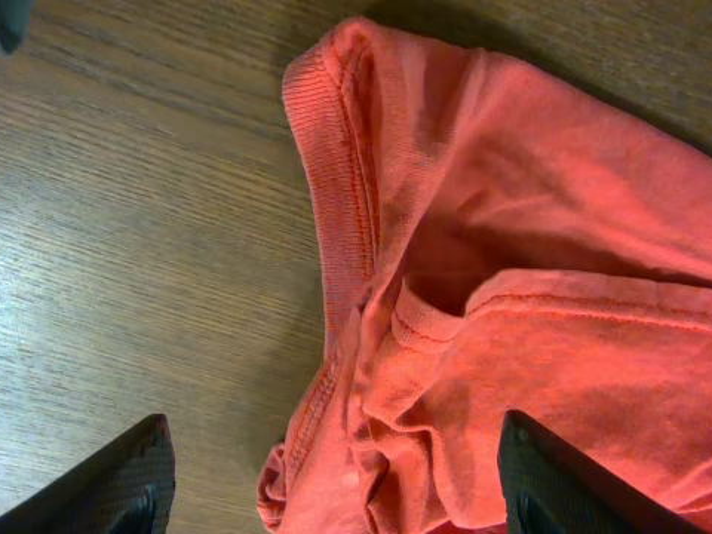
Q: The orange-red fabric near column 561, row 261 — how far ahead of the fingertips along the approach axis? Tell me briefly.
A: Something like 8.1 centimeters.
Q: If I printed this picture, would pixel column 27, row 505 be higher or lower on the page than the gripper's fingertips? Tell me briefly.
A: In the picture, pixel column 27, row 505 appears lower than the gripper's fingertips.
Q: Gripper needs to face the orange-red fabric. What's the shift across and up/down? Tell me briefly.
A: Correction is 7.8 centimeters to the right and 0.0 centimeters up.
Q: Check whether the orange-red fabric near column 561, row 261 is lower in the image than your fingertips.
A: No.
